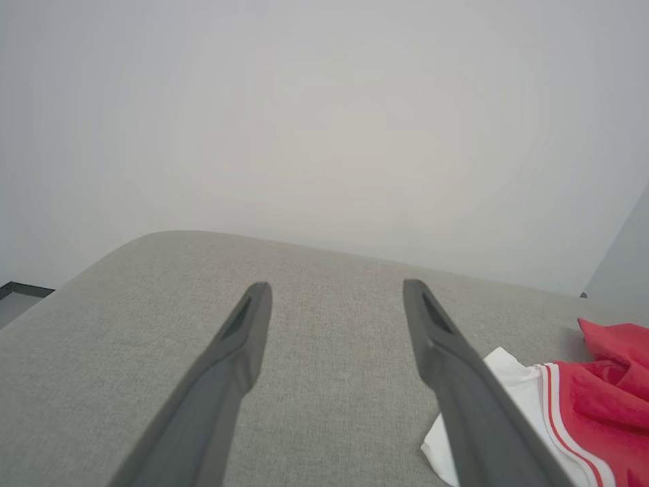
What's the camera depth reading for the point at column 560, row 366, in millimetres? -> 275mm.
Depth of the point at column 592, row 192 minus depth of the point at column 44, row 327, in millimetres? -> 317mm.
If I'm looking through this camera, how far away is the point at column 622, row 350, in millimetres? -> 284mm.
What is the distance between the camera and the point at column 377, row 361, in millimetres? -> 293mm.
